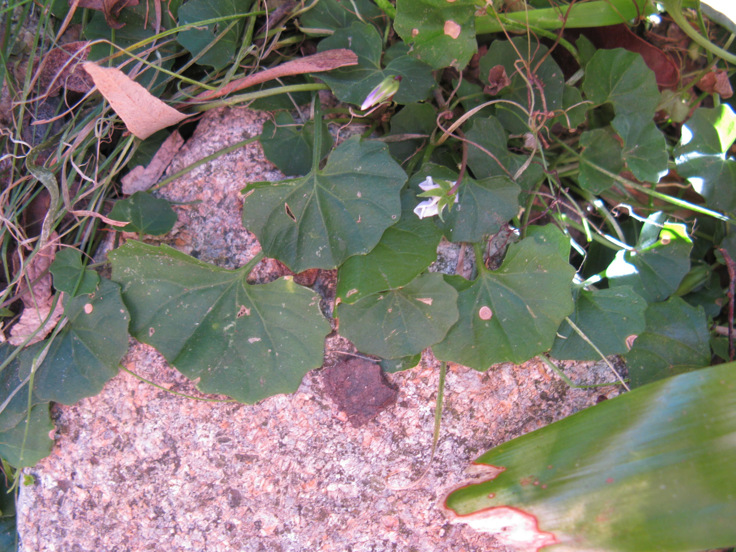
Range to the dead leaf fragment at pixel (37, 300) in inches?
5.1 in

